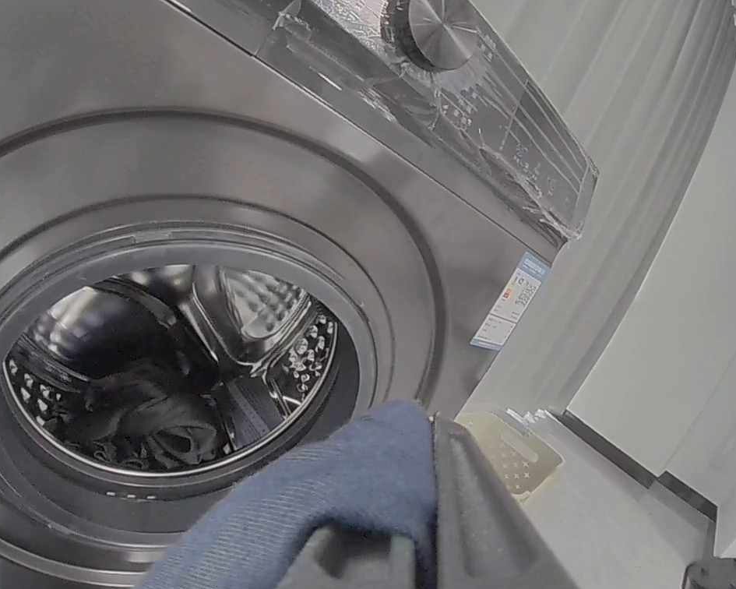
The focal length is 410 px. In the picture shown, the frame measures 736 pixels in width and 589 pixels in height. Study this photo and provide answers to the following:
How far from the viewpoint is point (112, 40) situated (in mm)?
150

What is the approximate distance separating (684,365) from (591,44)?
191.6 cm

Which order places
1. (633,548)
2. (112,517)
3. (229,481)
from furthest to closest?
(633,548) > (229,481) > (112,517)

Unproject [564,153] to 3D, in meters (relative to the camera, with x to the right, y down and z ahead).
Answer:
(0.188, -0.131, 0.342)

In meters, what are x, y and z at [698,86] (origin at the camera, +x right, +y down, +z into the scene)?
(1.771, -1.048, 1.530)

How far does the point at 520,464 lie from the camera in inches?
38.81

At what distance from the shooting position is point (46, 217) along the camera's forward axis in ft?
0.604

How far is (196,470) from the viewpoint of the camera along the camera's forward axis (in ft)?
1.380

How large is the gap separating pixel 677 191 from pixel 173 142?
263.6 cm

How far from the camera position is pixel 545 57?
0.927 m

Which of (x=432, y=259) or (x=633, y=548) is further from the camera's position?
(x=633, y=548)

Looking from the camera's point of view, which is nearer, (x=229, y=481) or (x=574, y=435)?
(x=229, y=481)

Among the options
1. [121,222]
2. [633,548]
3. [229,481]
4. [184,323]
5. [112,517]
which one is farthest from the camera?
[633,548]

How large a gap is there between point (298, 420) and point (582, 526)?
145.3 cm

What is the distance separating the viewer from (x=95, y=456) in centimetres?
38.9

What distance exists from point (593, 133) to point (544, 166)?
46.07 inches

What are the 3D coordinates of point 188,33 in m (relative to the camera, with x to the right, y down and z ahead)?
(-0.091, -0.121, 0.163)

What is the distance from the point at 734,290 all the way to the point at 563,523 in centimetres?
168.2

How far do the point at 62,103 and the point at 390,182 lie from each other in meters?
0.198

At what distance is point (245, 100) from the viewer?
7.68 inches

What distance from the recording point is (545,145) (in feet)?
1.056

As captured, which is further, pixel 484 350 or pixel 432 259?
pixel 484 350

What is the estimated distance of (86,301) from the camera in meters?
0.486
